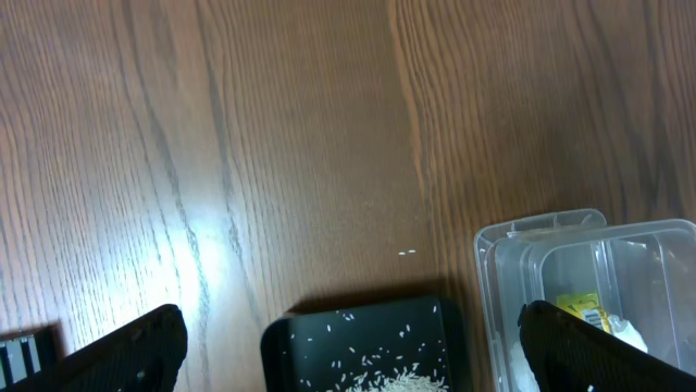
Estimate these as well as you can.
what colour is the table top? the table top is brown.
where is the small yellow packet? in the clear plastic container
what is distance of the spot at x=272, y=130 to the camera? Roughly 36.0 cm.
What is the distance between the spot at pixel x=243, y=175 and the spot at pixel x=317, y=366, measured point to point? 20.7 cm
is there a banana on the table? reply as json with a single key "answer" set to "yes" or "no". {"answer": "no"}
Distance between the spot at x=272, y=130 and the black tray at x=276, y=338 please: I'd say 21.0 cm.
